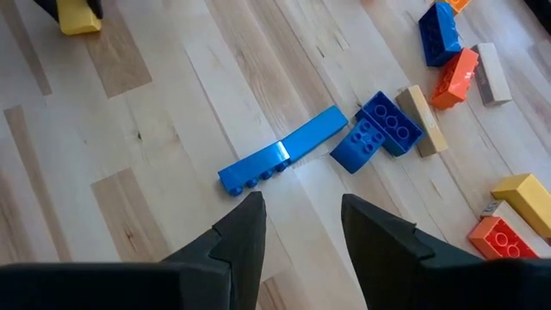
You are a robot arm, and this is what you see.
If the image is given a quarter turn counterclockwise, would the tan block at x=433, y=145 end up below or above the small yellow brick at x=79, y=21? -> Above
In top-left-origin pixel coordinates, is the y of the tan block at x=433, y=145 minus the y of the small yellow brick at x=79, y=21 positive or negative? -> Positive
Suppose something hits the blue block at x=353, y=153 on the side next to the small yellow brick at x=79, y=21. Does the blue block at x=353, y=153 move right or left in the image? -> Right
